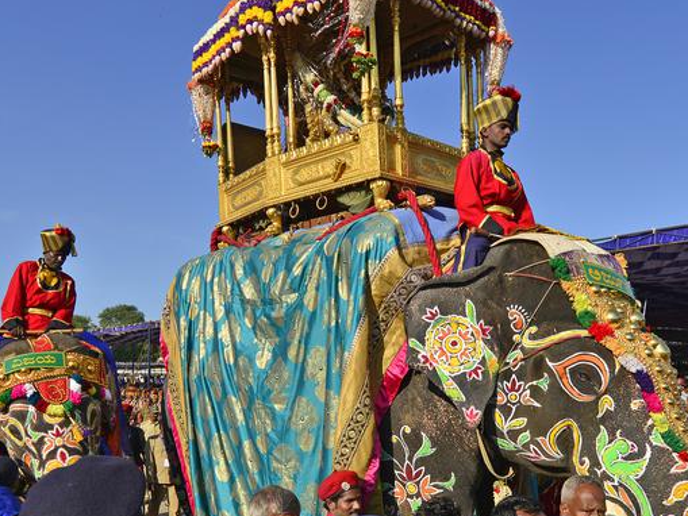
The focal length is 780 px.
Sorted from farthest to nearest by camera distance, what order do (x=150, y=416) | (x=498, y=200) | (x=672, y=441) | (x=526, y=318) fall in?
(x=150, y=416)
(x=498, y=200)
(x=526, y=318)
(x=672, y=441)

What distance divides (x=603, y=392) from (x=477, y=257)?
4.97ft

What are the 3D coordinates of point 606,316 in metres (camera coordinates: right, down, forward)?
(1.51, 0.34, 4.39)

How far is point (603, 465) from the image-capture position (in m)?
3.93

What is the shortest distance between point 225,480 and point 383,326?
7.43 feet

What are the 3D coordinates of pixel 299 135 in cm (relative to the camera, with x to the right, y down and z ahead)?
(-48, -137, 941)

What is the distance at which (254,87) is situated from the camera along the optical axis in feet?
34.9

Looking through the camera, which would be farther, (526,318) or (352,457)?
(352,457)

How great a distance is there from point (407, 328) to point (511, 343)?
787 mm

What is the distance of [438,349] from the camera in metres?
4.89

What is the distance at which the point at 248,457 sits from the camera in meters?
6.59

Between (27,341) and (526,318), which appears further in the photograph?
(27,341)

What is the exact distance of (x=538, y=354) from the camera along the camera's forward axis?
14.6 feet

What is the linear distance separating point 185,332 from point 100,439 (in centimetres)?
145

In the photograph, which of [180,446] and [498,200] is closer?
[498,200]

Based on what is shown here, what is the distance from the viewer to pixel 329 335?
5.98 meters

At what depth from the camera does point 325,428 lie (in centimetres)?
588

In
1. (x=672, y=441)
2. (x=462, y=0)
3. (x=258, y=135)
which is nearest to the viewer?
(x=672, y=441)

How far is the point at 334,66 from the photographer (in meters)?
9.29

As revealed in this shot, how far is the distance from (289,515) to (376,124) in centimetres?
487

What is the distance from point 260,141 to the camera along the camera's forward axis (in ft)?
32.5

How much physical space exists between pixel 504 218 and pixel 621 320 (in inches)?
53.5

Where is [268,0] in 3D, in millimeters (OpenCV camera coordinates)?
(-708, -2470, 8205)
